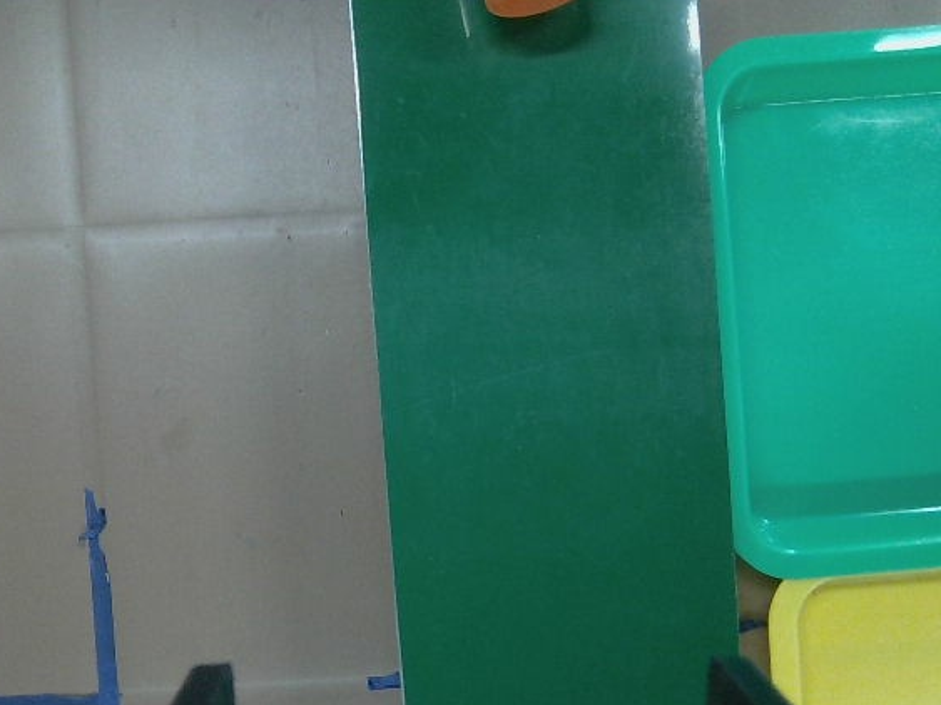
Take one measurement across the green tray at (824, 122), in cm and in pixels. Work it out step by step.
True span ≈ 26.0 cm
Edge pixels: (821, 35), (852, 572)
Apparent span = sqrt((852 - 821)^2 + (572 - 35)^2) = 538 px
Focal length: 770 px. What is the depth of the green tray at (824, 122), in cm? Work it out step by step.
Distance from the camera = focal length * true span / apparent span = 770 * 26.0 / 538 = 37.2 cm
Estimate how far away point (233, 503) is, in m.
0.408
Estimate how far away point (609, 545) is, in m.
0.335
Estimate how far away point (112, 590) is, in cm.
41.0
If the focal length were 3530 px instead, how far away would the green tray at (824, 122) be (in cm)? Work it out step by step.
Distance from the camera = focal length * true span / apparent span = 3530 * 26.0 / 538 = 170.6 cm
